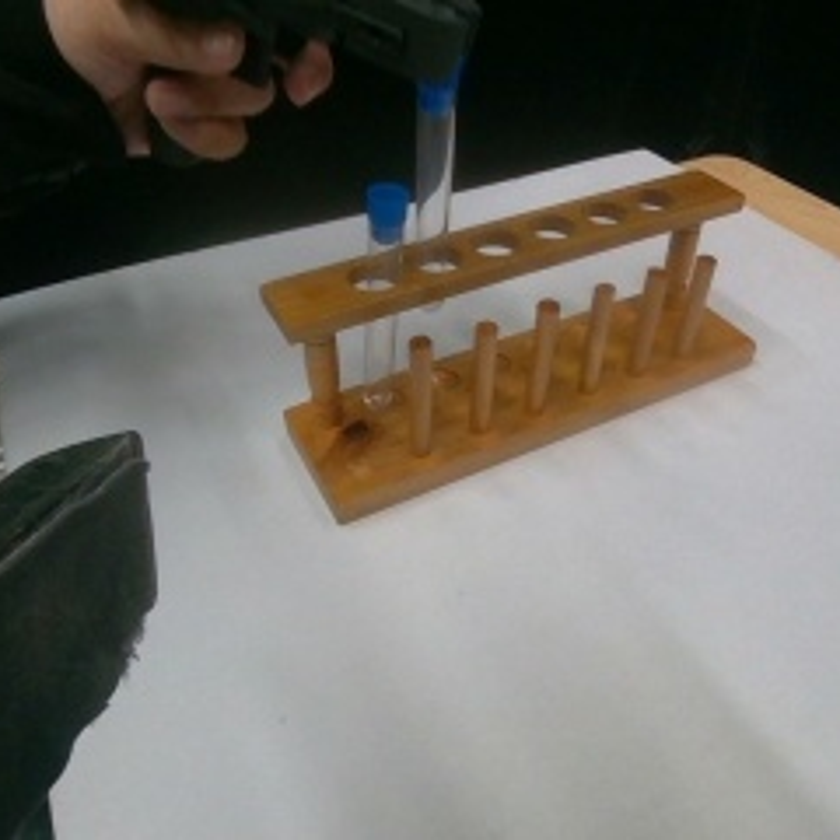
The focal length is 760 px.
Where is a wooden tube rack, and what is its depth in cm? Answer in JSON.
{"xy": [607, 358], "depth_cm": 38.8}
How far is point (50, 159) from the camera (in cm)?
32.7
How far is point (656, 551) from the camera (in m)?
0.316
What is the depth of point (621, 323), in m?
0.414
